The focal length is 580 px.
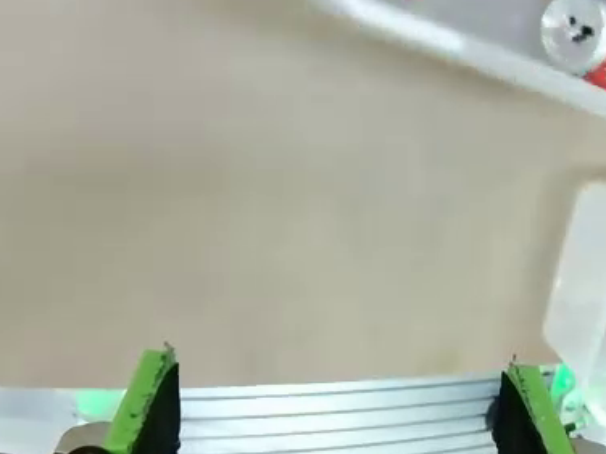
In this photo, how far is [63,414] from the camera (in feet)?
1.94

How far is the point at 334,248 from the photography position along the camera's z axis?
476 millimetres

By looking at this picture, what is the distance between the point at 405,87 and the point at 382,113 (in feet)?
0.09

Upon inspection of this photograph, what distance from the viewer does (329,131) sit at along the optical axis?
1.452 ft

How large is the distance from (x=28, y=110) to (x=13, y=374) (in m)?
0.23

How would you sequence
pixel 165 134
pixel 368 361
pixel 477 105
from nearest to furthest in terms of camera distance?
pixel 165 134, pixel 477 105, pixel 368 361

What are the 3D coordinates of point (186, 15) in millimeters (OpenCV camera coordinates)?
(-83, -150, 391)

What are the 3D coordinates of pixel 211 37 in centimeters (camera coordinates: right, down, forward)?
(-6.5, -13.5, 40.0)

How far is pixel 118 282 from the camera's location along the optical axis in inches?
17.44

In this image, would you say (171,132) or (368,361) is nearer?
(171,132)

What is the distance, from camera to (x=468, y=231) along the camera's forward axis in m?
0.50

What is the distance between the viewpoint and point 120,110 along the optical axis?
40.2 cm

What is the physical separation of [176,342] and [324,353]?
0.427ft

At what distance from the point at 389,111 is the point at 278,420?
1.389ft

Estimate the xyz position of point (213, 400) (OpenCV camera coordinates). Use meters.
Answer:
(-0.106, 0.204, 0.663)

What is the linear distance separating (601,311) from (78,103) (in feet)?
1.47

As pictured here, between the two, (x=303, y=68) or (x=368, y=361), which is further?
(x=368, y=361)

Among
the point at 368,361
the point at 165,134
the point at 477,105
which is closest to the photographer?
the point at 165,134

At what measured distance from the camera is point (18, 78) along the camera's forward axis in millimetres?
377

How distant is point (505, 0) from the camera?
439 millimetres

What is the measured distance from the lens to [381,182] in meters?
0.47

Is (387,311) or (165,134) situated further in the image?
(387,311)

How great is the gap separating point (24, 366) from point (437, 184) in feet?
1.25
